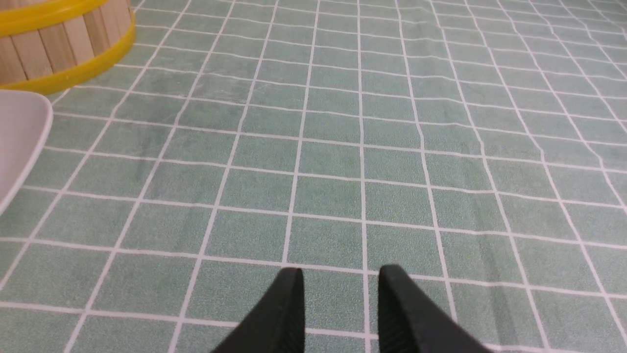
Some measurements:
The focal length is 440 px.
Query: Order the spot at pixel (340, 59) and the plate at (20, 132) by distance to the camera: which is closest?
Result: The plate at (20, 132).
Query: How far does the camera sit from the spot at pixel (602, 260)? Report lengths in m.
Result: 0.288 m.
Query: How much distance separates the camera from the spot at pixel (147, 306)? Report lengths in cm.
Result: 23.7 cm.
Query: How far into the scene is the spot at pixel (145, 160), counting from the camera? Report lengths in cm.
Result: 31.9 cm.
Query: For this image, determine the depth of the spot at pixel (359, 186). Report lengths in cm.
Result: 31.9 cm.
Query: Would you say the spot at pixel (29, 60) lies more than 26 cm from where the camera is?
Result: Yep.
